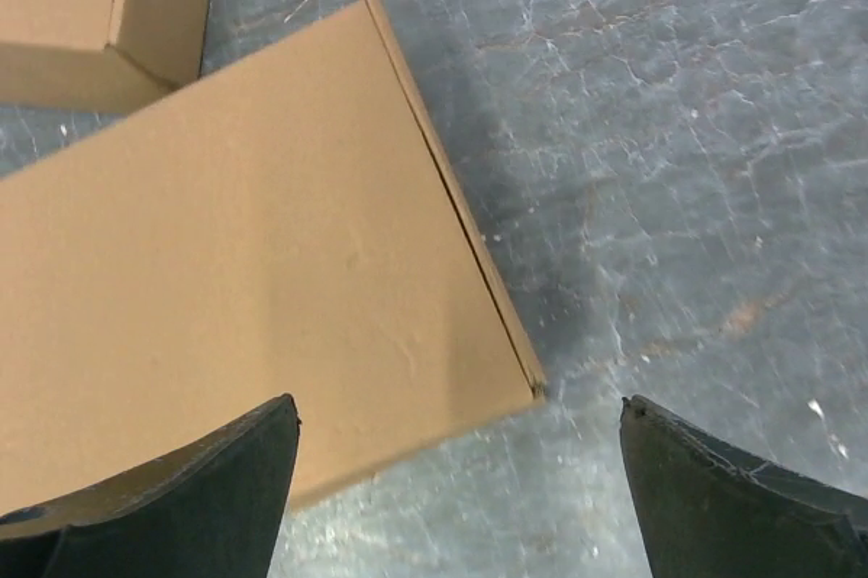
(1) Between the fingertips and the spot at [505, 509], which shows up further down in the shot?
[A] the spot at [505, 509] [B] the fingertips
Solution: A
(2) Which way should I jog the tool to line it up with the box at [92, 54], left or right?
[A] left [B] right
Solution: A
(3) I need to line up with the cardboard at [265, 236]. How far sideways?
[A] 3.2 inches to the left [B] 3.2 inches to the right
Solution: A
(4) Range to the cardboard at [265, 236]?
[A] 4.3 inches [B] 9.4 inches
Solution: B
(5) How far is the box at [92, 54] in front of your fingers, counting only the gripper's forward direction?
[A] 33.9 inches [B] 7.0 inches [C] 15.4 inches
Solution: B
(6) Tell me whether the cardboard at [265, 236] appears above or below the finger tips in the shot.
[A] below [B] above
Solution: B
